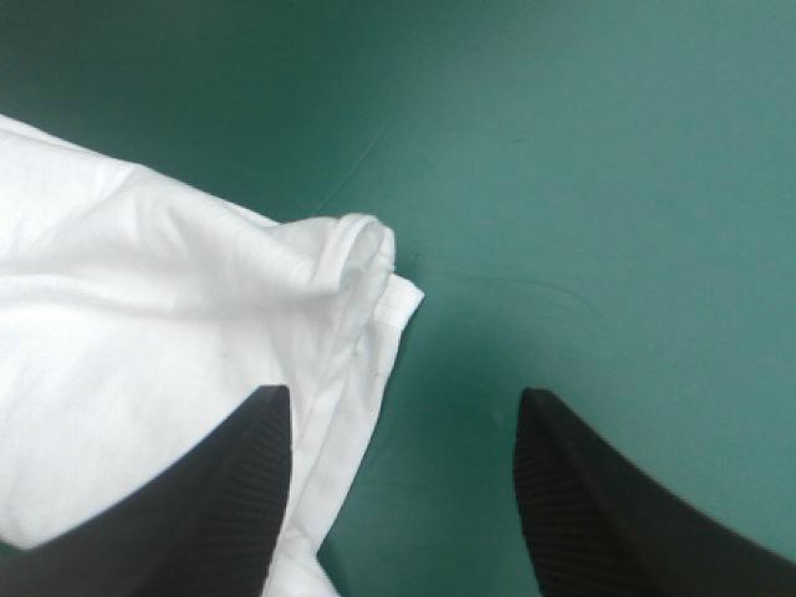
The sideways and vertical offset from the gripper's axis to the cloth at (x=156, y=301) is 4 inches left and 1 inch down.
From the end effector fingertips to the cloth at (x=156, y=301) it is 6 inches.
